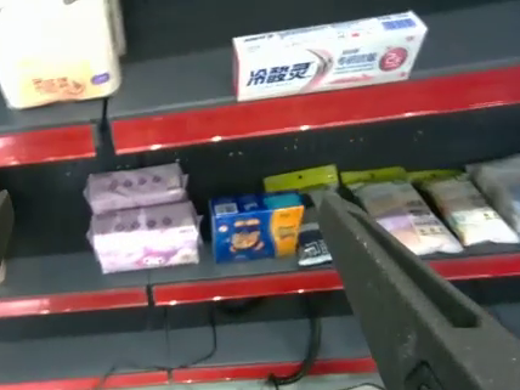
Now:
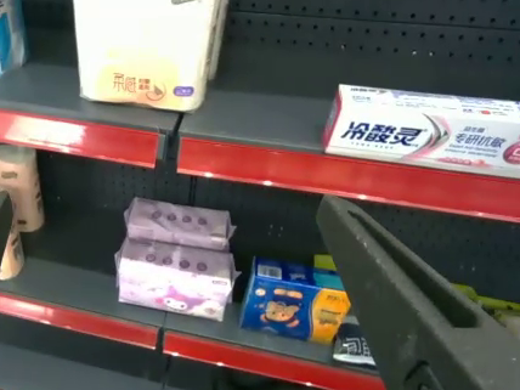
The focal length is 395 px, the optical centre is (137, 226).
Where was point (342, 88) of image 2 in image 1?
[236, 41]
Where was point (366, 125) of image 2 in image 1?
[264, 71]
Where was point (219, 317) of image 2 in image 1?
[195, 260]
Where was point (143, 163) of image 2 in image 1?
[85, 154]
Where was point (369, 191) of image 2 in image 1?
[284, 125]
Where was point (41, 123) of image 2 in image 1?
out of view
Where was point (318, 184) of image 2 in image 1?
[241, 130]
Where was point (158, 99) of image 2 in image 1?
[80, 91]
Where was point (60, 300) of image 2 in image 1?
[51, 290]
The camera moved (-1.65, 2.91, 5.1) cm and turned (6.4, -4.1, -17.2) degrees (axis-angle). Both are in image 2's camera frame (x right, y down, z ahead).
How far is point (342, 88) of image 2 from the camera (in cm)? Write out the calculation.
Match in image 1: (236, 41)
Lens distortion: small
With the camera's turn undone = (236, 41) rotated by (-6.4, 4.1, 17.2) degrees = (305, 128)
Parallax in y = 128 - 88 = 40 px
Pixels from centre = 128 - 226 = -98 px
Depth = (focal length * move down - pixels from centre * move ahead) / parallax = (395 * 2.91 - (-98) * 5.1) / 40 = (1149.45 - (-499.8)) / 40 = 1649.25 / 40 = 41.2 cm
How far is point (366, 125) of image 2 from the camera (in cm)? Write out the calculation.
Match in image 1: (264, 71)
Lens distortion: small
With the camera's turn undone = (264, 71) rotated by (-6.4, 4.1, 17.2) degrees = (325, 163)
Parallax in x = 325 - 366 = -41 px
Pixels from centre = 325 - 137 = 188 px
Depth = (focal length * move right - pixels from centre * move ahead) / parallax = (395 * (-1.65) - 188 * 5.1) / (-41) = (-651.75 - 958.8) / (-41) = -1610.55 / (-41) = 39.3 cm
